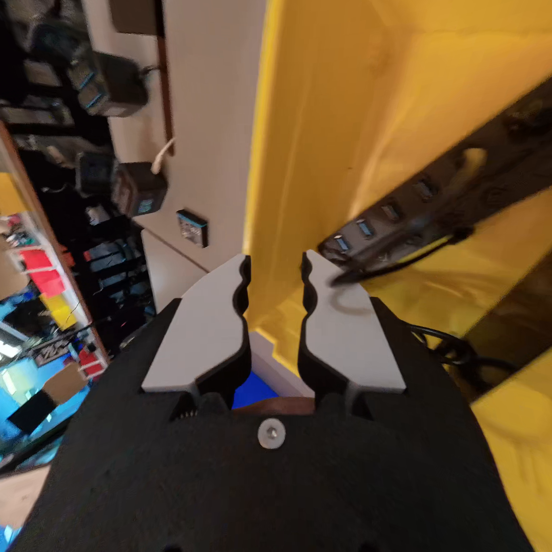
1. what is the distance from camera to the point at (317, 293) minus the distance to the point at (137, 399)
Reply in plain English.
The point at (317, 293) is more remote from the camera than the point at (137, 399) by 1.5 in.
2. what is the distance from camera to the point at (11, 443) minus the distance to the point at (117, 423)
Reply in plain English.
The point at (11, 443) is more remote from the camera than the point at (117, 423) by 165.3 in.
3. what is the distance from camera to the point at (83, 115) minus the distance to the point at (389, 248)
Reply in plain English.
The point at (83, 115) is more remote from the camera than the point at (389, 248) by 49.7 in.
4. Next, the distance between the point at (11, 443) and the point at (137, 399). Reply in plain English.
The point at (11, 443) and the point at (137, 399) are 278.5 in apart.
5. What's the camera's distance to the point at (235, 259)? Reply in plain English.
The point at (235, 259) lies at roughly 4.8 in from the camera.
